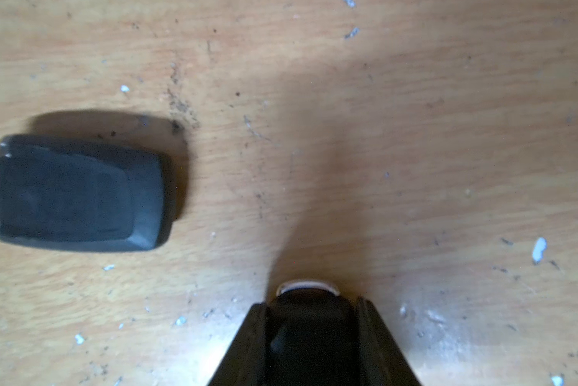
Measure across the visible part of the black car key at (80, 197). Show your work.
Actual size ~ 3.6 cm
Edge pixels: (75, 250), (86, 141)
Apparent size = sqrt((86 - 75)**2 + (250 - 141)**2) = 110 px
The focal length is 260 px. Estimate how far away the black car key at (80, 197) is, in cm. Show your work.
Distance = focal length * actual size / apparent size = 260 * 3.6 / 110 = 8.5 cm
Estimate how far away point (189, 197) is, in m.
0.102
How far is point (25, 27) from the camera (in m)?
0.106
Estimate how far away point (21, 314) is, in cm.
11.1
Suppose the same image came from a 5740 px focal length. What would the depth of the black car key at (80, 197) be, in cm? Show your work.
Distance = focal length * actual size / apparent size = 5740 * 3.6 / 110 = 187.9 cm
